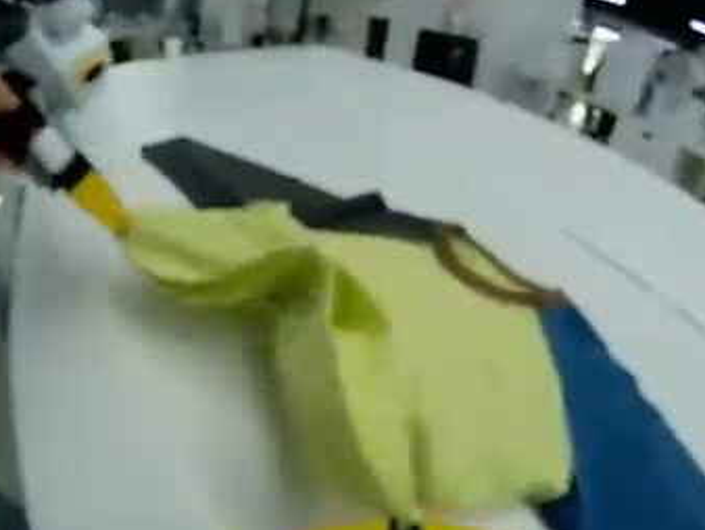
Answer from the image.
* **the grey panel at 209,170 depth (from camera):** 522 millimeters.
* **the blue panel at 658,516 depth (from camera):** 183 millimeters.
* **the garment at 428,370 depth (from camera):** 267 millimeters.
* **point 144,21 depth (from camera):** 4393 millimeters.
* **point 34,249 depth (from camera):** 355 millimeters.
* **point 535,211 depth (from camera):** 528 millimeters.
